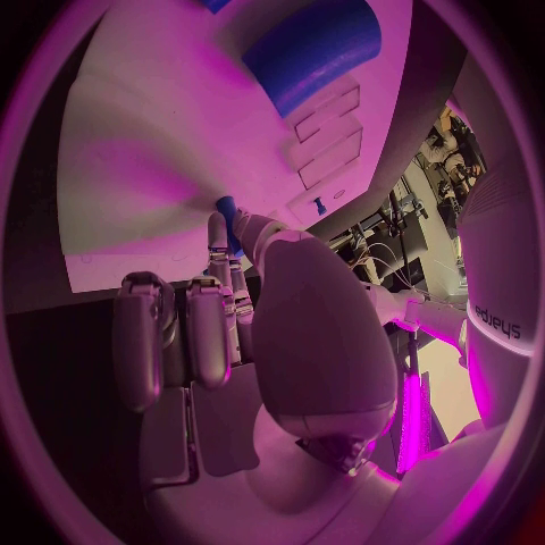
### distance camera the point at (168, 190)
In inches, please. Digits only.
3.7

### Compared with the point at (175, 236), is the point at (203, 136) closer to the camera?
Yep.

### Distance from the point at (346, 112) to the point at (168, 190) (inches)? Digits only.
5.6

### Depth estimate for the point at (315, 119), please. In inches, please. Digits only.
3.3

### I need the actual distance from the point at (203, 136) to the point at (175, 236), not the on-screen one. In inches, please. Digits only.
3.9

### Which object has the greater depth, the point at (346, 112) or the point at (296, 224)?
point at (296, 224)

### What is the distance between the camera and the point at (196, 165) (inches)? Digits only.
3.6

